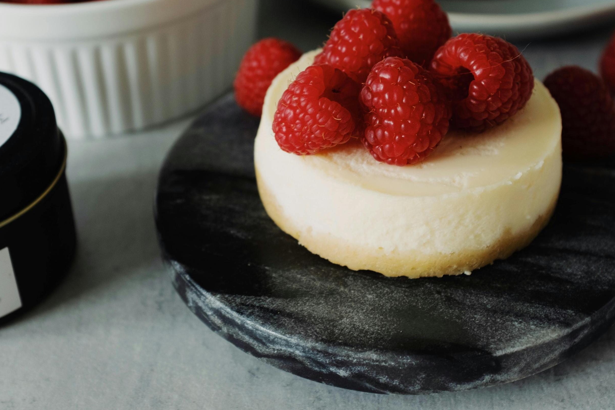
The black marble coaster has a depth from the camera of 25.6 cm.
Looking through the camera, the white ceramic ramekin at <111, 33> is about 31.2 cm away.
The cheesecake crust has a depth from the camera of 26.2 cm.
